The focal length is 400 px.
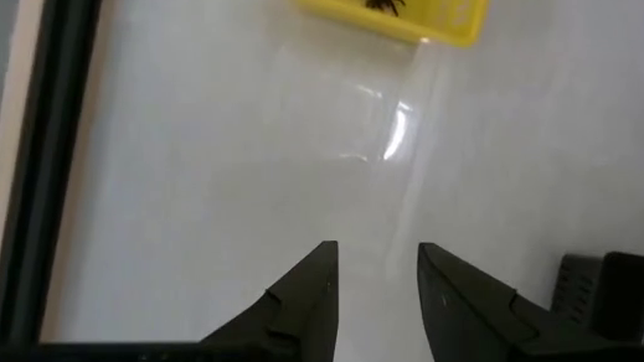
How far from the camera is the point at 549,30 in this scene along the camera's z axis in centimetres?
26.7

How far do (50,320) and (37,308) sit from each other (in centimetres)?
1.2

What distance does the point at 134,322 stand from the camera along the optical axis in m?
0.259

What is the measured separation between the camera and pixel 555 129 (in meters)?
0.274

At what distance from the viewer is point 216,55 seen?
248 mm

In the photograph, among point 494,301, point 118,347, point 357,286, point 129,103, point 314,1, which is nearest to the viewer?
point 118,347

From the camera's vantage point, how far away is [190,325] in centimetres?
26.2

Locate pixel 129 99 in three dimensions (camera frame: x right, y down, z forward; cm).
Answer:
(-11.4, -4.8, 24.6)

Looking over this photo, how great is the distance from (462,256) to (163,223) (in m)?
0.200

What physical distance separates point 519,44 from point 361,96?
11.5cm

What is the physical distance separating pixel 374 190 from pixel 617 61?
0.647 ft

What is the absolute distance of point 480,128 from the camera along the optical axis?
268mm

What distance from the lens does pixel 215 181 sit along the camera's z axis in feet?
0.837

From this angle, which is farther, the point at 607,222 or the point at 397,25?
the point at 607,222

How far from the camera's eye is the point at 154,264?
25.7 centimetres

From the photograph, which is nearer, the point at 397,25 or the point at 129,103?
the point at 397,25

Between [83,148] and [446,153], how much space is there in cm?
22.7

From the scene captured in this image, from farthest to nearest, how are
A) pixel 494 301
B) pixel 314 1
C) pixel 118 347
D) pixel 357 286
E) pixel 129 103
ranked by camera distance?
pixel 357 286 → pixel 129 103 → pixel 314 1 → pixel 494 301 → pixel 118 347

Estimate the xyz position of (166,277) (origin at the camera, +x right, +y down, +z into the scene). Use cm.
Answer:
(-9.8, 6.1, 25.8)

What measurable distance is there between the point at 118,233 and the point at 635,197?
1.185 feet

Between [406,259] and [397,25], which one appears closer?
[397,25]

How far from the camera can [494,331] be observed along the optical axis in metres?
0.062

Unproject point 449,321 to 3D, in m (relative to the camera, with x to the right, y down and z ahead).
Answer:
(0.026, 0.029, 0.080)
